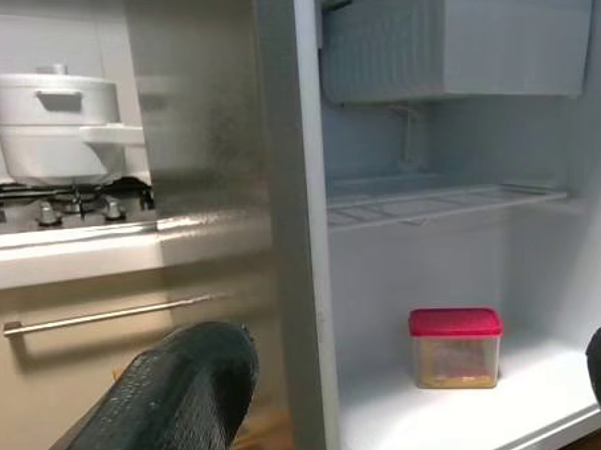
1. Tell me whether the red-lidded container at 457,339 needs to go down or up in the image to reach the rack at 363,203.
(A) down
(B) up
(B)
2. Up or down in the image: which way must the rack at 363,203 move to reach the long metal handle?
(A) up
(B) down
(B)
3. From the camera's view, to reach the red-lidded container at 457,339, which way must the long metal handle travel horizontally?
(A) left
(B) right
(B)
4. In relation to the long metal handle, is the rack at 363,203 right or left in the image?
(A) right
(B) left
(A)
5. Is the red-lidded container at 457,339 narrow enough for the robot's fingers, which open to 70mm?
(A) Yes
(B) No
(B)
